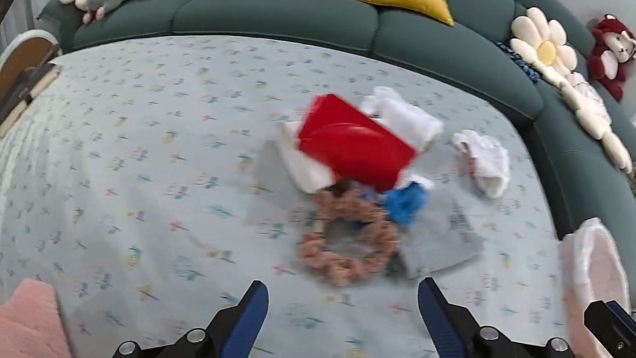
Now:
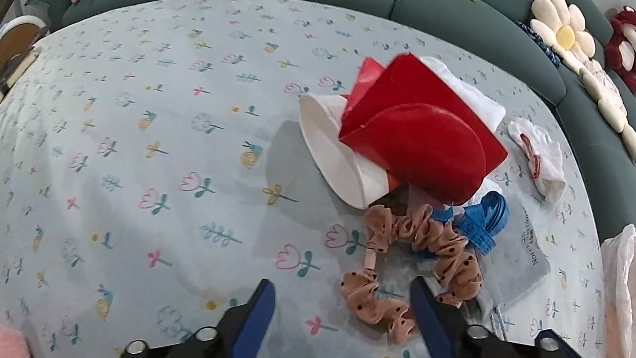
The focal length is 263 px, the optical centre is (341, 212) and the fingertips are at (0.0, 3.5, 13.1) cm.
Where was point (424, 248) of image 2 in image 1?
[355, 219]
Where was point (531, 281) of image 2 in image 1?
[462, 255]
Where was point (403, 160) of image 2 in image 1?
[338, 160]
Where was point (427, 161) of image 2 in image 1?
[354, 161]
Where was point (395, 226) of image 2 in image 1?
[333, 203]
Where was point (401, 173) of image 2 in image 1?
[339, 170]
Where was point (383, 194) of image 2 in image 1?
[329, 184]
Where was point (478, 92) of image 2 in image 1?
[421, 111]
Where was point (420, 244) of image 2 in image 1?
[350, 215]
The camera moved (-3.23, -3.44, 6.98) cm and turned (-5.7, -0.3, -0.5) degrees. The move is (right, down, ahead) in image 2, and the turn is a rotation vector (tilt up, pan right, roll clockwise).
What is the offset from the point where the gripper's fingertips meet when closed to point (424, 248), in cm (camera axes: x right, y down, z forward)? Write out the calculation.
Match in image 1: (355, 219)
Lens distortion: small
With the camera's turn undone = (355, 219) rotated by (5.7, 0.3, 0.5) degrees = (356, 193)
Disparity in x = 356 - 424 = -68 px
Pixels from centre = 356 - 341 = 15 px
Depth = (focal length * move right - pixels from centre * move ahead) / disparity = (263 * (-3.23) - 15 * 6.98) / (-68) = (-849.49 - 104.7) / (-68) = -954.19 / (-68) = 14.0 cm
Right of the camera: about 4.6 cm
Down from the camera: about 2.0 cm
Offset = (right, down, depth) - fingertips = (4.6, 2.0, 14.0) - (0.0, 3.5, 13.1) = (4.6, -1.5, 0.9) cm
Would closing now pinch that exact spot? maybe
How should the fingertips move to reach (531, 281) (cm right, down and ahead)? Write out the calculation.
Match in image 1: (462, 255)
Lens distortion: too large to triangulate
Depth by eye: about 16.1 cm
Right of the camera: about 15.0 cm
Down from the camera: about 5.4 cm
Offset = (right, down, depth) - fingertips = (15.0, 5.4, 16.1) - (0.0, 3.5, 13.1) = (15.0, 1.9, 3.0) cm
Would closing now pinch that exact spot? no
